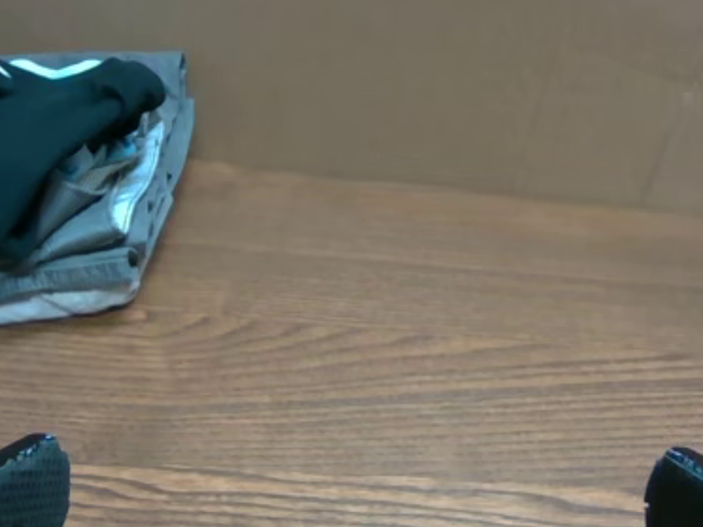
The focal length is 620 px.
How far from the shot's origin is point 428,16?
21.14 inches

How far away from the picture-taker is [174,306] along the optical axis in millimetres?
397

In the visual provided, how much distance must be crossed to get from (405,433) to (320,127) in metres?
0.348

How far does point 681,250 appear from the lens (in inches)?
22.68

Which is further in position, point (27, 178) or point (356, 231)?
point (356, 231)

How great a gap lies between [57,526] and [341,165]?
1.762 feet

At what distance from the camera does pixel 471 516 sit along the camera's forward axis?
290 millimetres

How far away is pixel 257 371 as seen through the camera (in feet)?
1.171

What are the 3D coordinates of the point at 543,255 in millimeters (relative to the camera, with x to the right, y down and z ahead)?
(166, -7, 528)

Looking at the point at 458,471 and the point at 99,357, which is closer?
the point at 458,471

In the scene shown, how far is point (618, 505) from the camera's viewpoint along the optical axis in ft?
1.009

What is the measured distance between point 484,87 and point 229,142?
0.820ft

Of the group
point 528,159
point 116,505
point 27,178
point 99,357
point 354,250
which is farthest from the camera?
point 528,159

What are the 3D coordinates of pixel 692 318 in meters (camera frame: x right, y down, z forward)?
(0.267, 0.043, 0.474)

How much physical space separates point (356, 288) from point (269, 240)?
0.087 meters

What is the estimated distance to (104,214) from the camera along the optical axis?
1.159ft

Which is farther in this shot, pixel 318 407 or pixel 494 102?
pixel 494 102

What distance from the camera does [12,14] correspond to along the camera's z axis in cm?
52.8

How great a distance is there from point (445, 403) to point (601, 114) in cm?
38.0

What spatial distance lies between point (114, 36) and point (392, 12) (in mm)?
246

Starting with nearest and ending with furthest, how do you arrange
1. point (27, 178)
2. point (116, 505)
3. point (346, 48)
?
point (116, 505) < point (27, 178) < point (346, 48)

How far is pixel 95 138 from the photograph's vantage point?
35.2 centimetres

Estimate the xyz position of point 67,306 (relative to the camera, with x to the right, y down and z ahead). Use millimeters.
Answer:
(-164, 25, 358)
